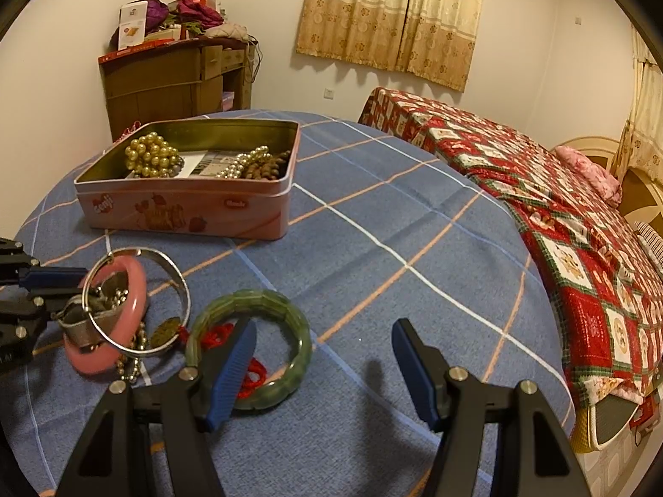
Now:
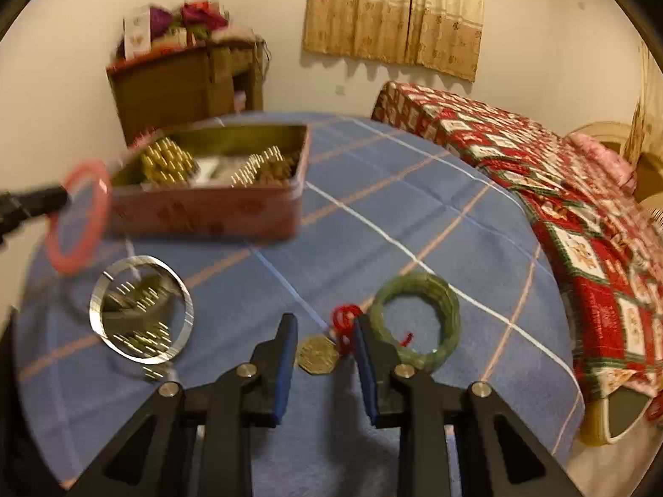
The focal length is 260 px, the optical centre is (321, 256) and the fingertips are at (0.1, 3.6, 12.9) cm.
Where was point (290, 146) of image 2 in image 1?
[278, 144]
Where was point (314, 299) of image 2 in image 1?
[300, 303]
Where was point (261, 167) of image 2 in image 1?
[248, 165]
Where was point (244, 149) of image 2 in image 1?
[231, 146]
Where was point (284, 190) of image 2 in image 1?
[271, 186]
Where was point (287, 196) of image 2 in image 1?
[274, 192]
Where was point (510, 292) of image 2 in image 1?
[503, 300]
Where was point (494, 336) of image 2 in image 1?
[489, 345]
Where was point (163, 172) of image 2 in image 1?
[145, 166]
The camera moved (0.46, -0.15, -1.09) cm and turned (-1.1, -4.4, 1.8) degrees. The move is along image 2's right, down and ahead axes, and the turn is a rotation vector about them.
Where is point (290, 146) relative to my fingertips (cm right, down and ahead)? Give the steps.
Same point in image 1: (278, 144)
Lens distortion: small
Without the rotation = (278, 144) rotated by (1.1, 4.4, -1.8) degrees = (294, 140)
Disparity in y = 140 − 146 = -6 px, too small to triangulate
Depth ≈ 29.5 cm
Right of the camera ≈ -3.8 cm
Down from the camera ≈ -13.4 cm
Offset = (right, down, depth) − fingertips = (-3.8, -13.4, 29.5) − (0.1, 3.6, 12.9) = (-3.9, -17.0, 16.6) cm
If I closed now, would that point be between the fingertips? no
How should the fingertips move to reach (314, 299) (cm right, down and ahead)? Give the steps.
Same point in image 1: (300, 303)
Lens distortion: small
Without the rotation = (300, 303) rotated by (1.1, 4.4, -1.8) degrees = (321, 298)
Disparity in x = 321 − 314 = 7 px, too small to triangulate
Depth ≈ 16.5 cm
Right of the camera = (x − centre x) × depth / focal length = (314 − 321) × 16.5 / 260 = -0.4 cm
Down from the camera = (y − centre y) × depth / focal length = (299 − 256) × 16.5 / 260 = 2.7 cm
Offset = (right, down, depth) − fingertips = (-0.4, 2.7, 16.5) − (0.1, 3.6, 12.9) = (-0.5, -0.9, 3.6) cm
If I closed now, would that point be between the fingertips? no
